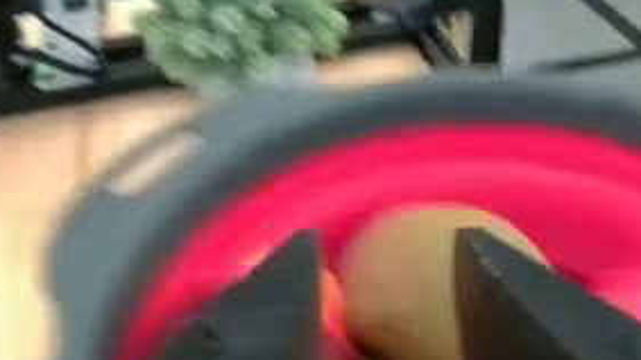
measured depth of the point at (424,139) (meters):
0.23
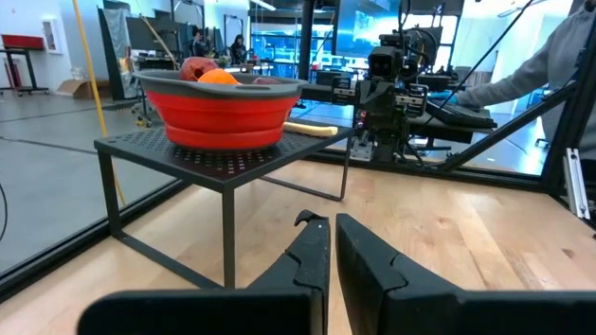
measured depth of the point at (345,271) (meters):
0.09
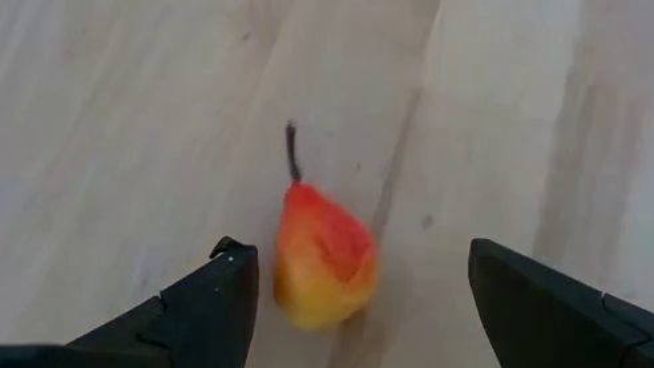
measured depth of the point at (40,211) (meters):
0.12
